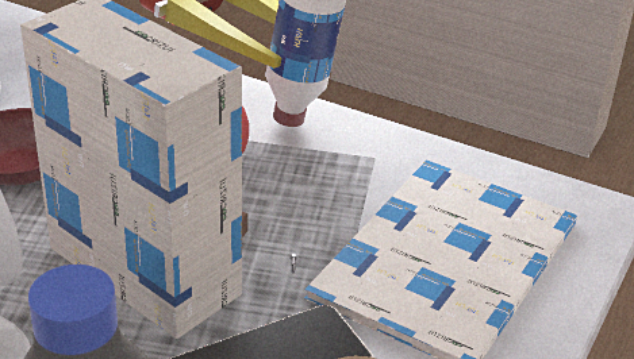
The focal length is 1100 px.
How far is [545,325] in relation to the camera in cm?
83.4

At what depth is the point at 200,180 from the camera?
74.2cm

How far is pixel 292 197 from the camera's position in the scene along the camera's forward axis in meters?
0.95

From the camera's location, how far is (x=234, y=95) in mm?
731

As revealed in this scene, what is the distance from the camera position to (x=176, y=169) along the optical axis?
2.353 ft

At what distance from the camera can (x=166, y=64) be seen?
722 mm

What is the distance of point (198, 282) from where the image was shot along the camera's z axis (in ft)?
2.60

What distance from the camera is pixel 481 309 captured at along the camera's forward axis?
0.83 meters

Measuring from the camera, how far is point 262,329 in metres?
0.80
